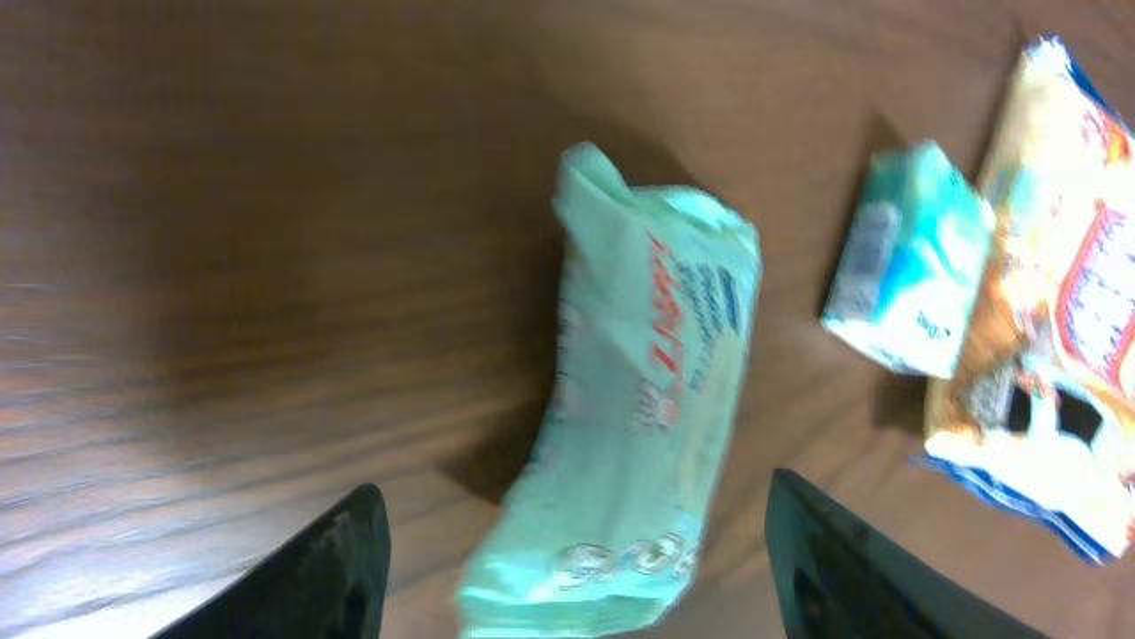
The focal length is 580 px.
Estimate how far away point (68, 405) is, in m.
0.107
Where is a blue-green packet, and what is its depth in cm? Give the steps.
Pixel: (919, 238)
Endpoints: (849, 236), (979, 278)
Span in pixels = √((979 − 849)² + (278 − 236)²) = 137 px
Physical span ≈ 5.0 cm
Distance = focal length × physical span ÷ span in pixels = 580 × 5.0 ÷ 137 = 21.2 cm
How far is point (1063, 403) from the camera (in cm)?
25.5
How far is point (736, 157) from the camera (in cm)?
19.7
